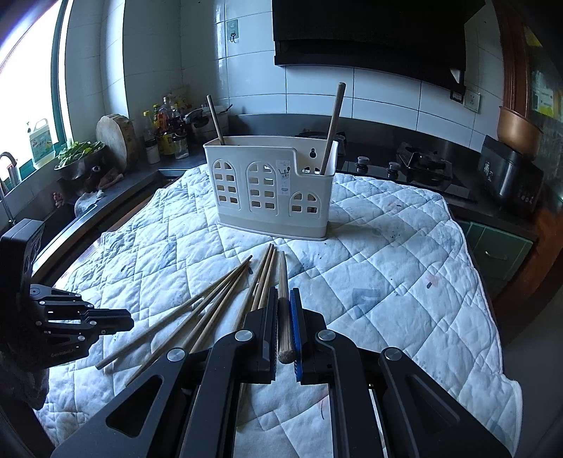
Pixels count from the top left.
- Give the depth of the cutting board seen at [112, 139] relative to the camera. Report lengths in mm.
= 641
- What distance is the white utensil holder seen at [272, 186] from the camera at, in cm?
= 29.4
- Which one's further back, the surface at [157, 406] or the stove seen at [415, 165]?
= stove seen at [415, 165]
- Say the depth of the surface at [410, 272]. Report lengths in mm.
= 271
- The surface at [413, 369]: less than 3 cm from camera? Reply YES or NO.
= NO
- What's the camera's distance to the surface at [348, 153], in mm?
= 764
